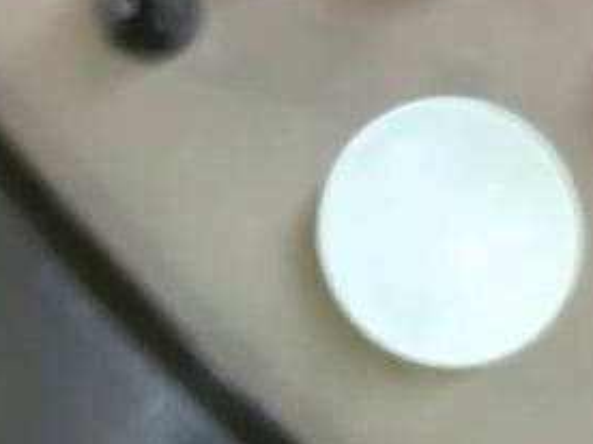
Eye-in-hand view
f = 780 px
| object width the cream bowl @ 450,230 | 5 inches |
| estimated depth of the cream bowl @ 450,230 | 14 inches |
